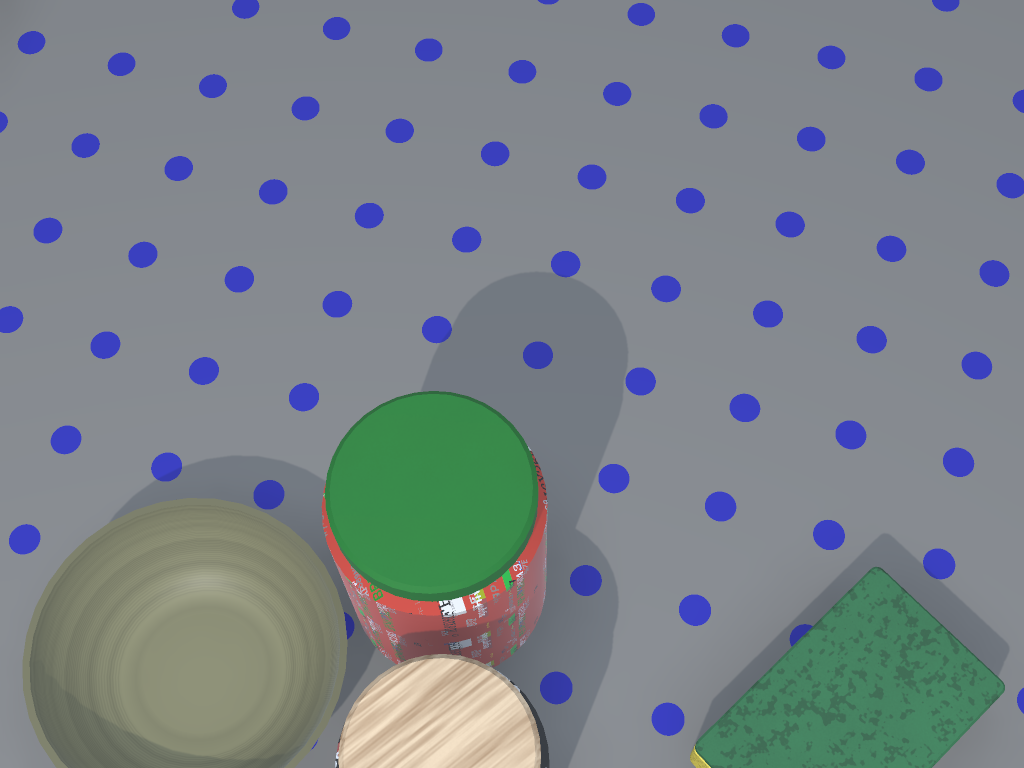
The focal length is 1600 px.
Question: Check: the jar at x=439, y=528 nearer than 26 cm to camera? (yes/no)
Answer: no

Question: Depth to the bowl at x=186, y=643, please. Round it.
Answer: 70 cm

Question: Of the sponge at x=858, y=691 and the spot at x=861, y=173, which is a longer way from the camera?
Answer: the spot at x=861, y=173

